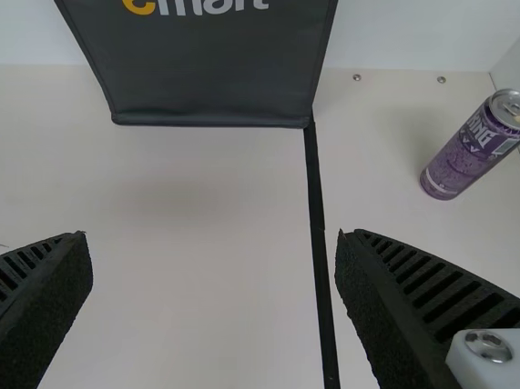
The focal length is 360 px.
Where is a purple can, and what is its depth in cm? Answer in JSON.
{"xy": [498, 126], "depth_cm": 36.3}
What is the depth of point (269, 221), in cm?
47.5
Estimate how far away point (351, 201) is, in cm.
48.9
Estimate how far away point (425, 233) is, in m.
0.472
